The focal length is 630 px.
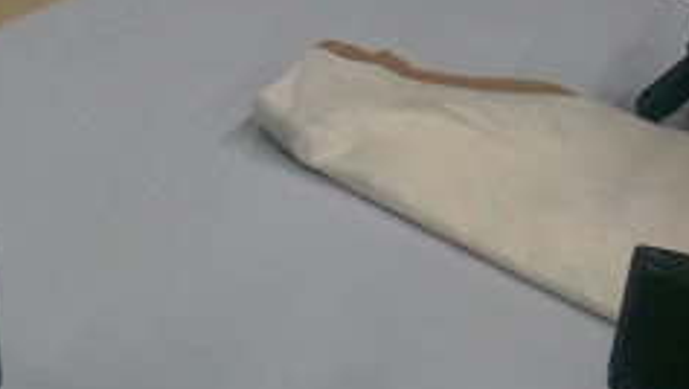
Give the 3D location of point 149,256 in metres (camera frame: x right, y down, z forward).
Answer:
(-0.085, 0.027, 0.266)

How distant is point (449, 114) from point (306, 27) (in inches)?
5.34

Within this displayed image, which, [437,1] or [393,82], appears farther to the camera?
[437,1]

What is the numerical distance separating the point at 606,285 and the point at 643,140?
11.1 cm

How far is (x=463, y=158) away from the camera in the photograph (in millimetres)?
340

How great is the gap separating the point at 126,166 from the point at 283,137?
80mm

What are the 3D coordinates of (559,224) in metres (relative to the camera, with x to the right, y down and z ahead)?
(0.099, 0.015, 0.315)

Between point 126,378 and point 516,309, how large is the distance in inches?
6.44

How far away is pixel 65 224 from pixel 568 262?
226mm

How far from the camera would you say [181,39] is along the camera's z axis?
40.6cm

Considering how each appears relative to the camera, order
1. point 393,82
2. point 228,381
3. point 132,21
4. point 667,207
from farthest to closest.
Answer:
point 132,21 → point 393,82 → point 667,207 → point 228,381

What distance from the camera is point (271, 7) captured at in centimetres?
45.7

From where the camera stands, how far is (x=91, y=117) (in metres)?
0.332

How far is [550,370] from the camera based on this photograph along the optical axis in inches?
10.19

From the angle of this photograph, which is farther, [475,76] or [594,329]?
[475,76]

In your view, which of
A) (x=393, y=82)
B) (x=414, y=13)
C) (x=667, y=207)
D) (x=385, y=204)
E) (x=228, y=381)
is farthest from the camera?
(x=414, y=13)

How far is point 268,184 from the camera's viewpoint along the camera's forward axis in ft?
1.027

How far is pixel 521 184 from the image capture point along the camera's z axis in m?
0.334

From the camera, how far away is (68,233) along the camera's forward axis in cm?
26.7

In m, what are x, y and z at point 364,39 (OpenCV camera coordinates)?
(0.012, -0.105, 0.439)

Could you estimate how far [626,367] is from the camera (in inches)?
3.45

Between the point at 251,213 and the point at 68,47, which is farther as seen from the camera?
the point at 68,47
